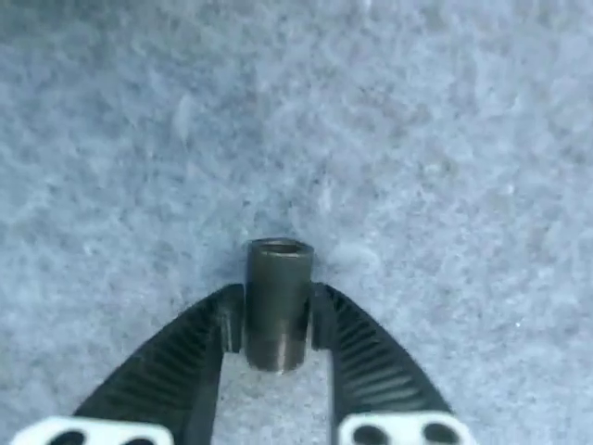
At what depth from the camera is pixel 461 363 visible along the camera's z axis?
134 mm

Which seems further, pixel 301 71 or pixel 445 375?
pixel 445 375

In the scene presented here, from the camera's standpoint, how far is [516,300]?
0.415 ft

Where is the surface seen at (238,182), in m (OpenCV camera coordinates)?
(-0.018, -0.011, 0.117)

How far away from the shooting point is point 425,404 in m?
0.081

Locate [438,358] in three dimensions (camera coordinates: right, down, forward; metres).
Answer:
(0.043, 0.043, 0.134)

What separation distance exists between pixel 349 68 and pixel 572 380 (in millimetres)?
121

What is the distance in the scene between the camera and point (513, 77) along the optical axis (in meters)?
0.107

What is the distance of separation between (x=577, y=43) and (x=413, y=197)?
0.055 m

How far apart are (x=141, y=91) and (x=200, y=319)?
0.061 meters

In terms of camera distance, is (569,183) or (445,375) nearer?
(569,183)

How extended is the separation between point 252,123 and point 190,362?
62 millimetres

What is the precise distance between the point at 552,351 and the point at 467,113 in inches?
3.19

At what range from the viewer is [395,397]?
0.083 m

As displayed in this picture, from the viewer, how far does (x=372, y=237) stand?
12.1 centimetres

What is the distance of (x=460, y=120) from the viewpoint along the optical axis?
0.362 ft

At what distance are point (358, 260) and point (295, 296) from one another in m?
0.024

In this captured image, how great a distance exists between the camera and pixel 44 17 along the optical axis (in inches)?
4.14

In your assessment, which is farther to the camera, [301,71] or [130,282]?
[130,282]

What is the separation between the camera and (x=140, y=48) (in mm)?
107

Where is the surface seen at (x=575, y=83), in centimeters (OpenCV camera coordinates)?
(7.0, -3.5, 10.7)
